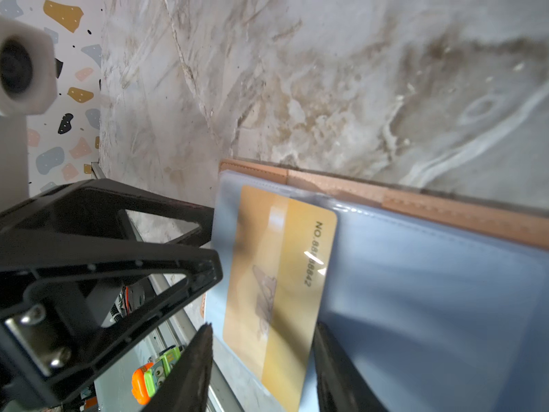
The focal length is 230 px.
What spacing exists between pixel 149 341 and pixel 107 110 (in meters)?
0.35

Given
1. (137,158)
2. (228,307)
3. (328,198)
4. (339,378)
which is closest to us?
(339,378)

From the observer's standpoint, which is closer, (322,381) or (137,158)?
(322,381)

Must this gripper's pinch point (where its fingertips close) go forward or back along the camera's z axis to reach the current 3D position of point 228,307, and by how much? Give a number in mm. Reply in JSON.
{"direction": "forward", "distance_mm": 36}

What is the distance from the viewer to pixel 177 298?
0.336ft

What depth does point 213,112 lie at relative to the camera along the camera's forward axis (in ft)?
0.51

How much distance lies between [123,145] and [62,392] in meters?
0.31

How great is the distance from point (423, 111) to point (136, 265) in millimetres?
114

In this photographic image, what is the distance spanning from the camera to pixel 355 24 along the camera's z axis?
0.09 meters

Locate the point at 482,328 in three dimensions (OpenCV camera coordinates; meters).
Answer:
(0.054, 0.030, 0.064)

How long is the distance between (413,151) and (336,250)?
0.133 ft

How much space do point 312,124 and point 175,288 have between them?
91mm

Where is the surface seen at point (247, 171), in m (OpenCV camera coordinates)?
(-0.015, -0.018, 0.127)

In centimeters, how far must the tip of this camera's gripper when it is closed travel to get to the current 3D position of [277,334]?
1.6

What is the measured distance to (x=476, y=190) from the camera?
66 mm

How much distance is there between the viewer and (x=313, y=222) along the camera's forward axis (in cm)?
9.2

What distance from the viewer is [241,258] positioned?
121 mm

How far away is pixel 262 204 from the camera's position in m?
0.11

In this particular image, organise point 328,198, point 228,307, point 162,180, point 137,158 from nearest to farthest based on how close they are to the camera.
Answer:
1. point 328,198
2. point 228,307
3. point 162,180
4. point 137,158

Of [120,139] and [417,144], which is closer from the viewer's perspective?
[417,144]

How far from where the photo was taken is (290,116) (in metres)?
0.11

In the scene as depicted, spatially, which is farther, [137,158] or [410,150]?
[137,158]

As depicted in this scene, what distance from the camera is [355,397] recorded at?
0.202 feet

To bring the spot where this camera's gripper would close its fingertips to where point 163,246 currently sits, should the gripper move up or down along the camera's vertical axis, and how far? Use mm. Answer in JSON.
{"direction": "up", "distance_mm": 34}

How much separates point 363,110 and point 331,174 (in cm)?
2.5

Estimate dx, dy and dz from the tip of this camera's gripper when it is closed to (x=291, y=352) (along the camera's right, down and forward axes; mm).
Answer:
(13, 11, 9)

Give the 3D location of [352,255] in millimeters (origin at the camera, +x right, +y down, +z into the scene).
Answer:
(28, 17, 85)
